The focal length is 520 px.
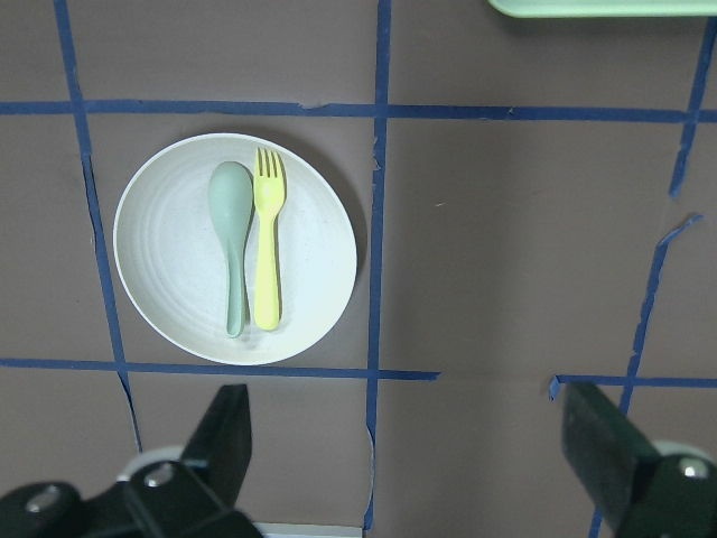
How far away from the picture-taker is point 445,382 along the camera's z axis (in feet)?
1.60

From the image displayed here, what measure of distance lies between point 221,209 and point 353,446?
0.27 metres

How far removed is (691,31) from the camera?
0.38m

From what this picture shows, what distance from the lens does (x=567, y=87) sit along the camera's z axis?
393mm

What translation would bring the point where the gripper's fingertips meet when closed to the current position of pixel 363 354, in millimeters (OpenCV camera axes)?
(-15, 42, 322)

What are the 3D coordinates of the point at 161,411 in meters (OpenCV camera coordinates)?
(-0.201, 0.141, 0.511)

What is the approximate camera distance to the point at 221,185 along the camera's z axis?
16.16 inches

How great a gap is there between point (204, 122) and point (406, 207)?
0.17m

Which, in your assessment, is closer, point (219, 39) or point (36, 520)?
point (36, 520)

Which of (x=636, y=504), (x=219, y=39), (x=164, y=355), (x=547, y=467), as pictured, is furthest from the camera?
(x=547, y=467)

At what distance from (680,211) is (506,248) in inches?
5.56

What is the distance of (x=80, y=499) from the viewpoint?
9.7 cm

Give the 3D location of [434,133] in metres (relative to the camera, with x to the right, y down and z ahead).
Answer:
(0.052, -0.104, 0.408)

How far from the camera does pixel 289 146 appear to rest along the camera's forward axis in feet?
1.36

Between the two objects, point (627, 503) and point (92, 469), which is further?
point (92, 469)

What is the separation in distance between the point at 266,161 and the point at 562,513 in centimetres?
45.9

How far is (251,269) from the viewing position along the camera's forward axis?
44.9cm

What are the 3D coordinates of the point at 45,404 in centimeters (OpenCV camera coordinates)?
(-31.6, 13.4, 51.2)

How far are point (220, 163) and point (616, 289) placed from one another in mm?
348

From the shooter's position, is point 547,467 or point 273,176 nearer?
point 273,176

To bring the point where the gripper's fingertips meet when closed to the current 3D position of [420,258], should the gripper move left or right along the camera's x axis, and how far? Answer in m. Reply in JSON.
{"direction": "right", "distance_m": 0.034}

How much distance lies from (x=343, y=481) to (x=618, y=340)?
0.30m

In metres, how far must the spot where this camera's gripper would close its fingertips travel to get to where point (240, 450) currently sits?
0.05

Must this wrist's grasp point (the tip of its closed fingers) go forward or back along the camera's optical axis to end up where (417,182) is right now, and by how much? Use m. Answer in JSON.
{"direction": "forward", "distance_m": 0.263}

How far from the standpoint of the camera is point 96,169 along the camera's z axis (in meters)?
0.43

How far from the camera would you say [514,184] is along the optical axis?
1.379ft

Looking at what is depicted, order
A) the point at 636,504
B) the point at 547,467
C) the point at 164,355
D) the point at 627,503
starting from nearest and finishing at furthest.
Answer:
the point at 636,504, the point at 627,503, the point at 164,355, the point at 547,467
